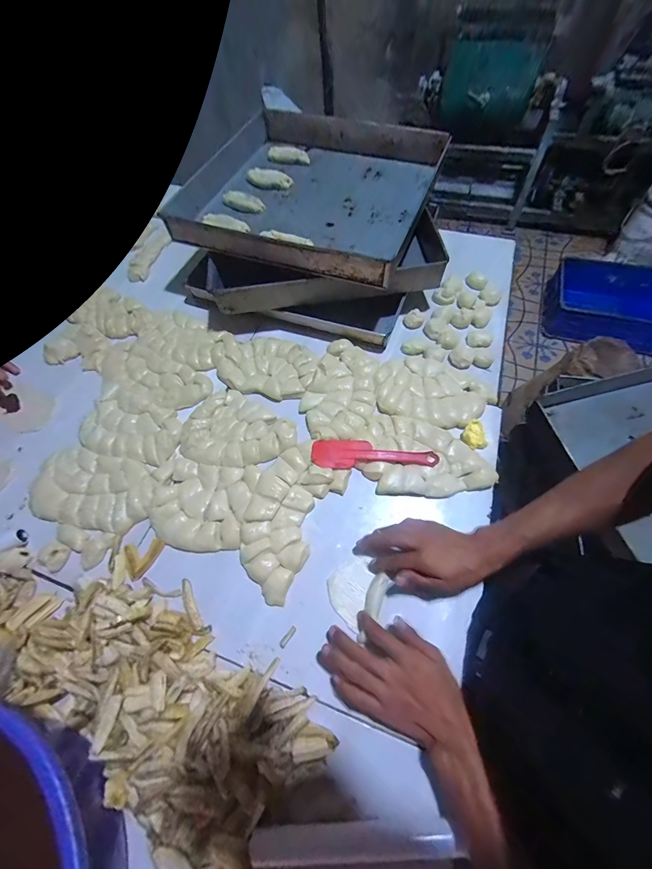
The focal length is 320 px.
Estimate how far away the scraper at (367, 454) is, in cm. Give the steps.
Opposite edges: (310, 455), (438, 455)
Real size ≈ 20.5 cm
Apparent size = 438 - 310 = 128 px
Distance from the camera = focal length · real size / apparent size = 320 · 20.5 / 128 = 51.2 cm
